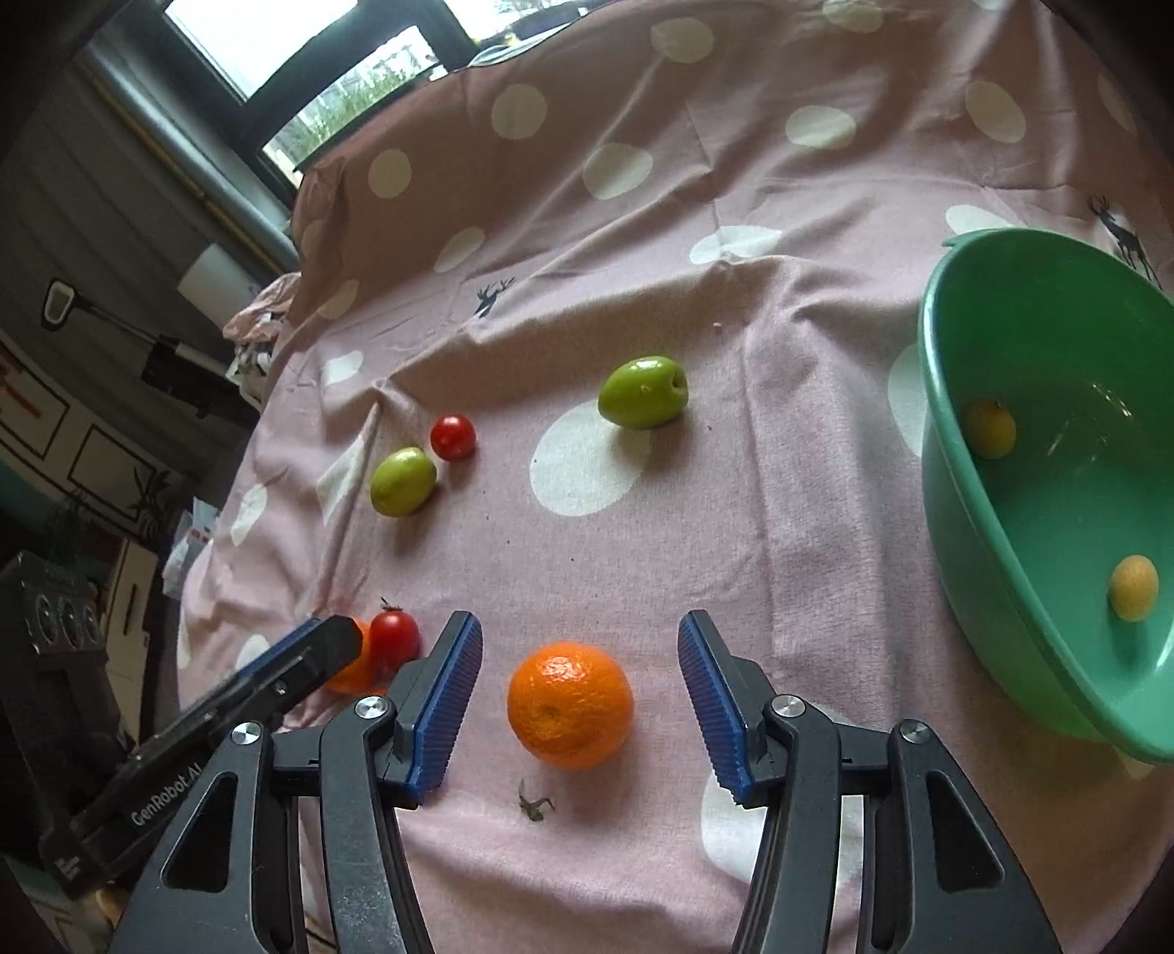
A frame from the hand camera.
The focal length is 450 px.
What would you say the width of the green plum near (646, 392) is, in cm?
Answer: Probably around 4.5 centimetres.
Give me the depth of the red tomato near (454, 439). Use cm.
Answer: Roughly 26.0 centimetres from the viewpoint.
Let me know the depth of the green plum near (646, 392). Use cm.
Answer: The camera is 20.4 centimetres from the green plum near (646, 392).
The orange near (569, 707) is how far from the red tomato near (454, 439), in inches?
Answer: It's about 6.9 inches.
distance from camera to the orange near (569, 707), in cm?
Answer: The depth is 14.1 centimetres.
